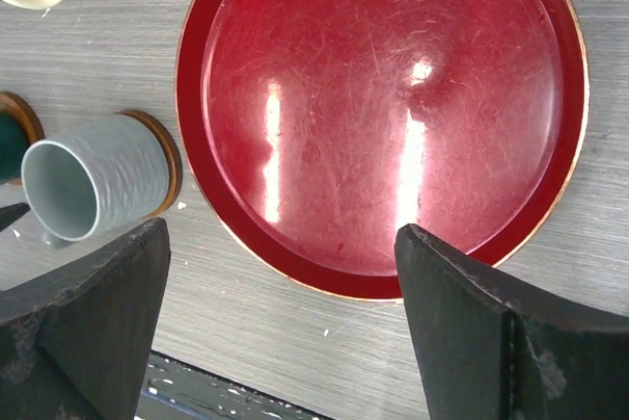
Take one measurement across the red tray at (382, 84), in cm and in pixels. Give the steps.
Real span ≈ 30.2 cm
Edges: (178, 110), (585, 110)
Apparent span = 585 - 178 = 407 px
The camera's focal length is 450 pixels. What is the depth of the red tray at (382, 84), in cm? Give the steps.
Depth = focal length * real span / apparent span = 450 * 30.2 / 407 = 33.4 cm
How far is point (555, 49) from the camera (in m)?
0.283
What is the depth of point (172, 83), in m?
0.414
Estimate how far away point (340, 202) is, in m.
0.373
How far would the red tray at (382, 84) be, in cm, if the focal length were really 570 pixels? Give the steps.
Depth = focal length * real span / apparent span = 570 * 30.2 / 407 = 42.3 cm
